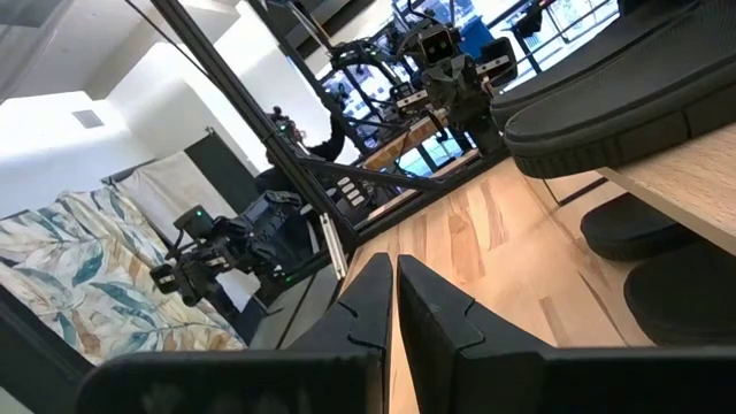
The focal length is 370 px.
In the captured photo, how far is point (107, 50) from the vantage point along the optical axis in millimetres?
3358

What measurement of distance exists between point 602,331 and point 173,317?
275.7cm

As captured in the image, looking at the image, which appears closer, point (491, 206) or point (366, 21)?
point (491, 206)

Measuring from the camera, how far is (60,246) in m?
2.32

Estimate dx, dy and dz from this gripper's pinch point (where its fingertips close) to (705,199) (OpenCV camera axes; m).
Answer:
(0.111, -0.021, 0.024)

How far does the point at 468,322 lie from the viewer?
6.6 cm

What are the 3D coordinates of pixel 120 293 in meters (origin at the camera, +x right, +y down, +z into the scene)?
(-1.603, 0.564, 2.414)

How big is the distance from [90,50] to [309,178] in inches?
140.36

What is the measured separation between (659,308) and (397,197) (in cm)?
68.8

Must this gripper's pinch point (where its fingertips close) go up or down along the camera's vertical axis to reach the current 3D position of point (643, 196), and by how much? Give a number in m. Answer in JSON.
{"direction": "up", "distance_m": 0.023}

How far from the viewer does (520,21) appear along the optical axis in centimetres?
373.1

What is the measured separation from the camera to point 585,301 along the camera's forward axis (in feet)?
1.07

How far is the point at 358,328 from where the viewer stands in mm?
65

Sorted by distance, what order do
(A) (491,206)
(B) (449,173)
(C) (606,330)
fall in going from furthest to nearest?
(B) (449,173) > (A) (491,206) > (C) (606,330)

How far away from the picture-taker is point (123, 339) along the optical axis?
225.0cm

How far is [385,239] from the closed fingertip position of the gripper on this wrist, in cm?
67.3

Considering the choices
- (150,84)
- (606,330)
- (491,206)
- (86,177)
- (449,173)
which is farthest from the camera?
(150,84)

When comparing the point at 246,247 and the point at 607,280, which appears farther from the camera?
the point at 246,247

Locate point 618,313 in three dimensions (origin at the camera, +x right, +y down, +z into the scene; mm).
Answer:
(201, 85, 297)

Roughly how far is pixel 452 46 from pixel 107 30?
3731mm

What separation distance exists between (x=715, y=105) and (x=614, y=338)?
0.20 metres

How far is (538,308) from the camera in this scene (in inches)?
13.96

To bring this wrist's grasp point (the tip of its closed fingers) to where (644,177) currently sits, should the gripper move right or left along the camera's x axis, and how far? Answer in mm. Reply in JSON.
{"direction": "right", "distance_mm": 112}

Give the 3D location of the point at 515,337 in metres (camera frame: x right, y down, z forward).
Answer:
(0.024, 0.021, 0.060)

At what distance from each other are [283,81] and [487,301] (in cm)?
372.5

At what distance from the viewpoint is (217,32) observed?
3.69m
